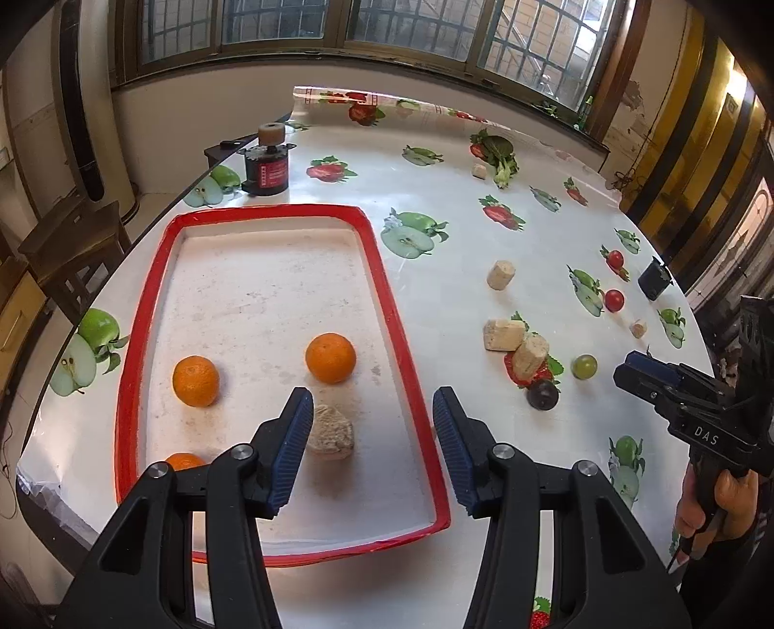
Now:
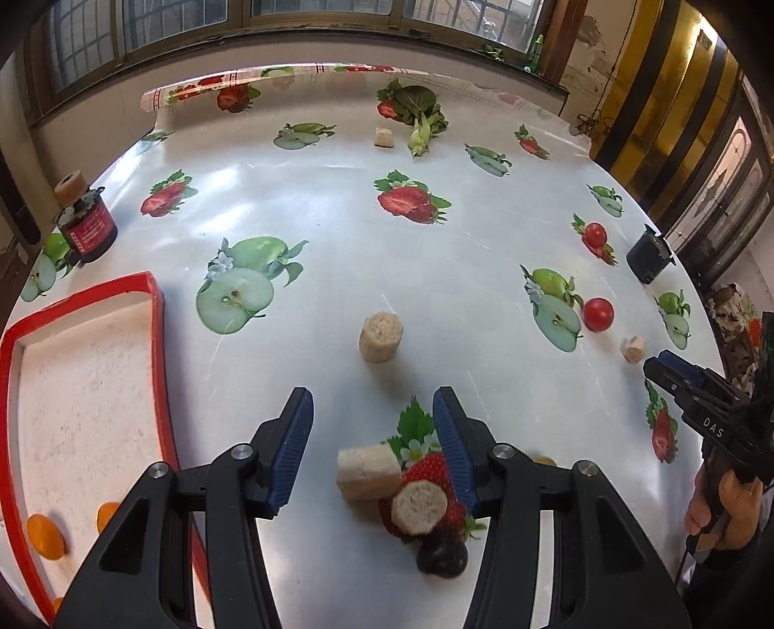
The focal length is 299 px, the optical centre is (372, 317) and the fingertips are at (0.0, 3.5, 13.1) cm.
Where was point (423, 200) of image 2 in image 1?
[508, 216]
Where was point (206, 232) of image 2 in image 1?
[376, 201]
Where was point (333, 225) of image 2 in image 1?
[460, 219]
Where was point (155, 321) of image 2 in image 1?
[369, 238]
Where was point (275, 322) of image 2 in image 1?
[437, 259]
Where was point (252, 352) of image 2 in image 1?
[426, 271]
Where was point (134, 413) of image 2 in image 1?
[339, 289]
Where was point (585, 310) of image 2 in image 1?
[606, 297]
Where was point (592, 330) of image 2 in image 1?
[610, 310]
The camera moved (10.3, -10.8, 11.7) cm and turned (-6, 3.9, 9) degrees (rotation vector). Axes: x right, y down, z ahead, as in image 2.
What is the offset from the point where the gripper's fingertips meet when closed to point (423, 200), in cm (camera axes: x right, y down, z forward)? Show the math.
Same point in image 1: (508, 216)
Lens distortion: too large to triangulate
Depth ≈ 28.5 cm
Right of the camera ≈ 5.2 cm
Down from the camera ≈ -12.0 cm
Offset = (right, down, depth) - fingertips = (5.2, -12.0, 28.5) - (0.0, 3.5, 13.1) = (5.2, -15.5, 15.4) cm
Between the fingers? no
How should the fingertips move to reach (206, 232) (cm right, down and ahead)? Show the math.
Same point in image 1: (376, 201)
Lens distortion: too large to triangulate
Depth ≈ 23.1 cm
Right of the camera ≈ -14.8 cm
Down from the camera ≈ -7.7 cm
Offset = (right, down, depth) - fingertips = (-14.8, -7.7, 23.1) - (0.0, 3.5, 13.1) = (-14.8, -11.2, 10.0) cm
Between the fingers? no
